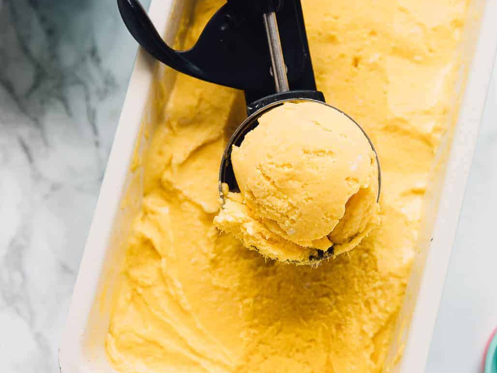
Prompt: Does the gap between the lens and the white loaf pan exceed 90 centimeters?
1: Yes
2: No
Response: 2: No

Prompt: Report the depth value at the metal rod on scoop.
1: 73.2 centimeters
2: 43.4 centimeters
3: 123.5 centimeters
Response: 2: 43.4 centimeters

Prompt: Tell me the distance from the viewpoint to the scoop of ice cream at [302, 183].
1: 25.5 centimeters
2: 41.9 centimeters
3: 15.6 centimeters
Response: 2: 41.9 centimeters

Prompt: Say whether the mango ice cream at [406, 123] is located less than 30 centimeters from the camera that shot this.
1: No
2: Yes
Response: 1: No

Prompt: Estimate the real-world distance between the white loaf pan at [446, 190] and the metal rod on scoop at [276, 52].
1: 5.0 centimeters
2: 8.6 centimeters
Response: 2: 8.6 centimeters

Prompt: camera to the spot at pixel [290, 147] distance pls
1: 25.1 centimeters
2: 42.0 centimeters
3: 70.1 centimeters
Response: 2: 42.0 centimeters

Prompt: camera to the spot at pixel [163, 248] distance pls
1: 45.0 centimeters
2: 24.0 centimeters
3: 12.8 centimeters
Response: 1: 45.0 centimeters

